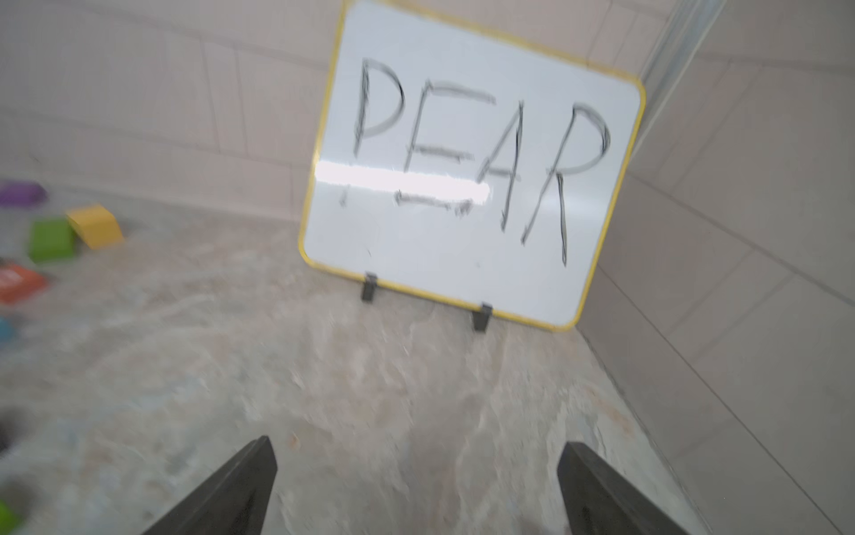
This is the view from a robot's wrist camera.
Do you need to move left to be aligned with the plain yellow block?
A. Yes
B. No

A

I need the approach-axis distance from the fingertips to the plain yellow block.
A. 0.124 metres
B. 1.080 metres
C. 0.524 metres
D. 0.255 metres

D

